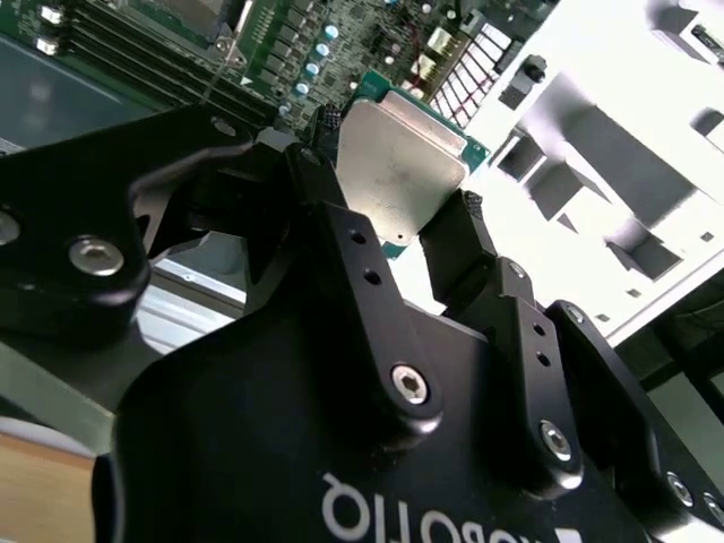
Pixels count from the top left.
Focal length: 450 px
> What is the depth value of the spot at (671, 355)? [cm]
152.2
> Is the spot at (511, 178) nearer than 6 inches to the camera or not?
No.
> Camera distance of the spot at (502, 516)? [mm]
69
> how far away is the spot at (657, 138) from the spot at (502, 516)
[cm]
37.3
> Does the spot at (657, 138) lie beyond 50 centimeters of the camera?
No.
